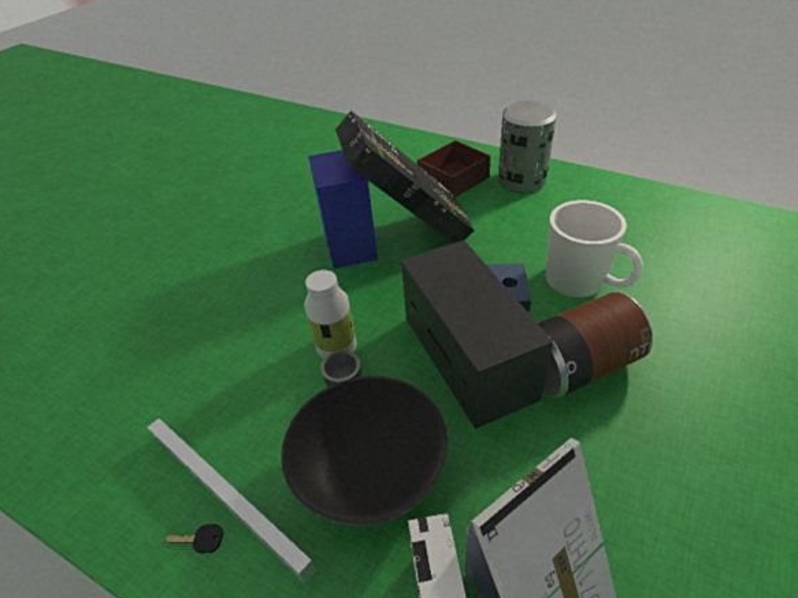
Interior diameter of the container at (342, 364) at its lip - 3.3 cm
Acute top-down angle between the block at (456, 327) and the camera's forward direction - 19°
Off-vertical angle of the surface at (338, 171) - 90°
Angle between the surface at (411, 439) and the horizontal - 41°
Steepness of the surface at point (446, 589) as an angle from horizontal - 0°
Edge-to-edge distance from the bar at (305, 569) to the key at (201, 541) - 1.3 cm
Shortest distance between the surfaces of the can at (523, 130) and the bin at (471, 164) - 1.3 cm
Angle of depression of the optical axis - 43°
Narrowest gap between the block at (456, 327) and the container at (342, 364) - 7.3 cm
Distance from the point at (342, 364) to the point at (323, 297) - 8.5 cm
